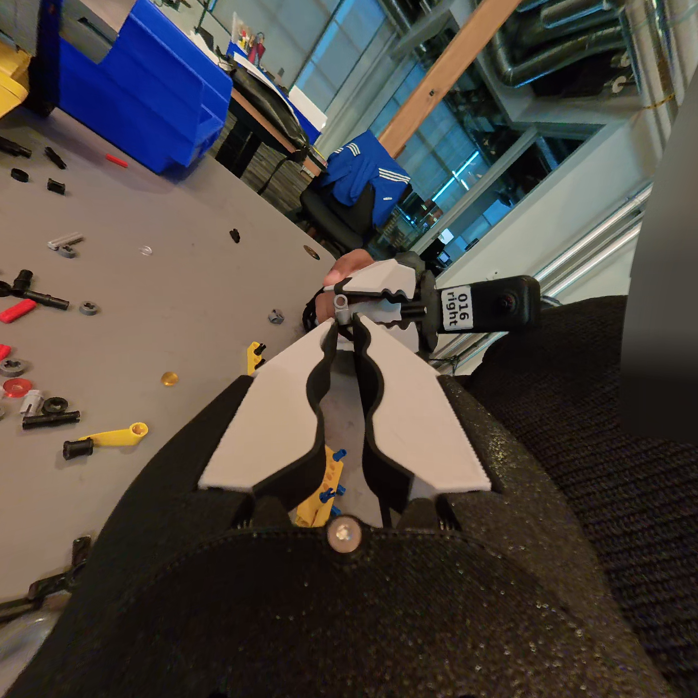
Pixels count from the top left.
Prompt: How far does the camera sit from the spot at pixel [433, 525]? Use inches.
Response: 2.2 in.

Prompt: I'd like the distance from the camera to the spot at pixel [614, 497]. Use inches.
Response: 6.0 in.

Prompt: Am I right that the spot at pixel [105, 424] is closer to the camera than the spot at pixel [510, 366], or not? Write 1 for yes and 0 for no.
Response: 1

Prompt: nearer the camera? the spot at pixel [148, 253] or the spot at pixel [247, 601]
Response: The spot at pixel [247, 601].

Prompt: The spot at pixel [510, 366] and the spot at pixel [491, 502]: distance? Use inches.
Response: 9.6 in.

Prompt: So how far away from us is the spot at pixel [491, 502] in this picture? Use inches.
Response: 2.4 in.

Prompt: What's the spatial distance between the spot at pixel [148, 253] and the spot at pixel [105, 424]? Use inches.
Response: 5.7 in.

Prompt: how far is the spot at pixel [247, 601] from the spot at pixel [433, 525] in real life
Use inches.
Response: 1.3 in.

